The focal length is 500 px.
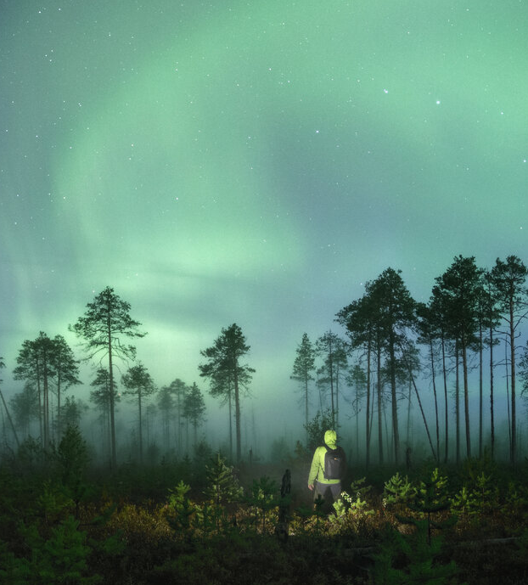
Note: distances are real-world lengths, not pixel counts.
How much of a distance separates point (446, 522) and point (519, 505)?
7519mm

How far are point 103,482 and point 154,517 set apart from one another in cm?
807

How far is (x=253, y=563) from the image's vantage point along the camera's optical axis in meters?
9.85

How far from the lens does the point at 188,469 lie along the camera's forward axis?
23.7 m

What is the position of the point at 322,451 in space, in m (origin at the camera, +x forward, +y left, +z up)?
(15.07, -1.58, -4.64)

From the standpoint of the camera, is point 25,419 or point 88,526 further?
point 25,419

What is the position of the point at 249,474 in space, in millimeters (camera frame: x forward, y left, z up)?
(29107, 1080, -10450)

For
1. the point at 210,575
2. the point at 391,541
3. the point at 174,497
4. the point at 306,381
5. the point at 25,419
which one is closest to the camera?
the point at 391,541

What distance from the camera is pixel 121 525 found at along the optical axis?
41.2ft

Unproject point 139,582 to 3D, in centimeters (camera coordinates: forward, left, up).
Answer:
(884, 227, -517)

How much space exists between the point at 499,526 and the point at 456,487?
313 cm

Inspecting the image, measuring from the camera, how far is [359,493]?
14920 millimetres

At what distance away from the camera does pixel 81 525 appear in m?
12.7

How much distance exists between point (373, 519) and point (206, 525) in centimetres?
491

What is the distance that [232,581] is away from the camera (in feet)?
29.4

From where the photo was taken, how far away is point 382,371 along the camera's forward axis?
3510 cm

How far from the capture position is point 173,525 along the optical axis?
1139cm

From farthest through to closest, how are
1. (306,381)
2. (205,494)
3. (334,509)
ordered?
(306,381) → (205,494) → (334,509)

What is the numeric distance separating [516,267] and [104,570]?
25.3 meters

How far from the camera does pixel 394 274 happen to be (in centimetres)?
3032

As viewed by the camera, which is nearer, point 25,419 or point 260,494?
point 260,494

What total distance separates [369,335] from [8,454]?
969 inches

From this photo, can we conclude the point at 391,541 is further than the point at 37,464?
No
